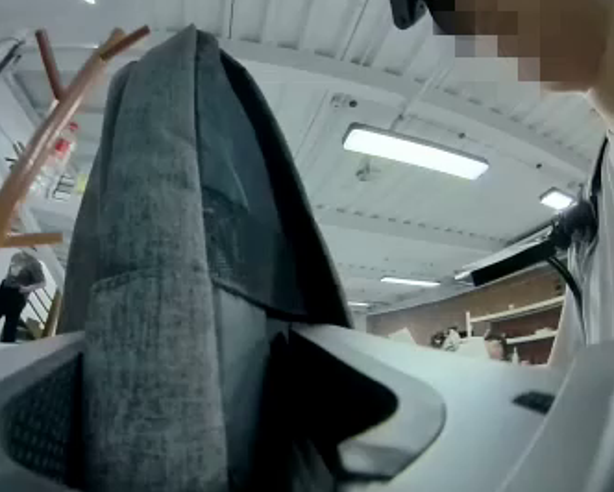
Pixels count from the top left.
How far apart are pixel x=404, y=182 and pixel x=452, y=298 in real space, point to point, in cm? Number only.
392.0

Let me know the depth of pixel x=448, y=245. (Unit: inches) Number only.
160.5

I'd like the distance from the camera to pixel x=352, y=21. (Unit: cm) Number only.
132.6

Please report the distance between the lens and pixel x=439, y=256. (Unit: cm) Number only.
462.6

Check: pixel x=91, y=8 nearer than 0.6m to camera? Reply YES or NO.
NO

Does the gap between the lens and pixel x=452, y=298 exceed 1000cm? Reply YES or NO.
NO

